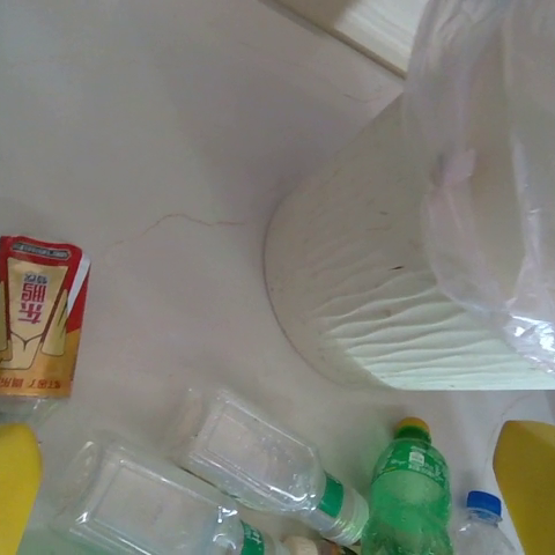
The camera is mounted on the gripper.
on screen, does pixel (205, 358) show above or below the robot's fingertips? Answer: Above.
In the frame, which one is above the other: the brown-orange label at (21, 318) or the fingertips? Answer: The brown-orange label at (21, 318).
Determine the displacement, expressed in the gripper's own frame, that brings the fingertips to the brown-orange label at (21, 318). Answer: Left by 13cm, down by 5cm, forward by 14cm.
